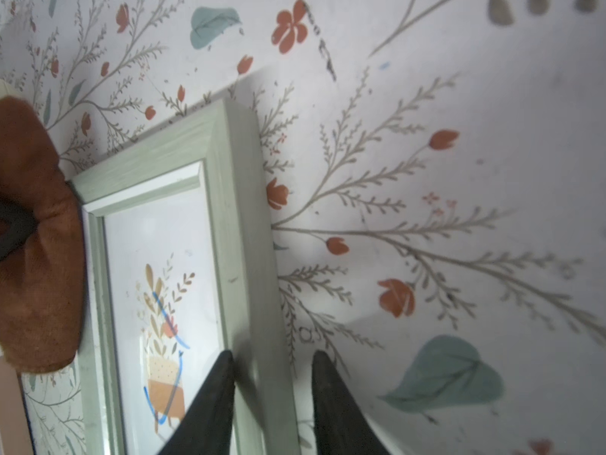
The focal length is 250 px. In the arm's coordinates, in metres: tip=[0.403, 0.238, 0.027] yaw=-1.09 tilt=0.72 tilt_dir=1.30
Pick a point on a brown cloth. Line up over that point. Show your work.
Brown cloth: pixel (5, 162)
Spot straight below the gripper: (274, 368)
Offset right in the image ≈ -0.141 m
Offset up in the image ≈ 0.079 m
Image right, in the arm's axes = (cos(yaw), sin(yaw)) = (cos(-1.09), sin(-1.09)) = (0.462, -0.887)
Image up, in the arm's axes = (-sin(yaw), cos(yaw)) = (0.887, 0.462)
Move = offset right * image right + offset up * image up = -0.141 * (0.462, -0.887) + 0.079 * (0.887, 0.462) = (0.005, 0.162) m
Target = tip + move = (0.403, 0.238) + (0.005, 0.162) = (0.408, 0.400) m
Length of the move = sqrt(0.005^2 + 0.162^2) = 0.162 m
Lined up before the move (within 0.02 m)? 0.162 >= 0.02, so no
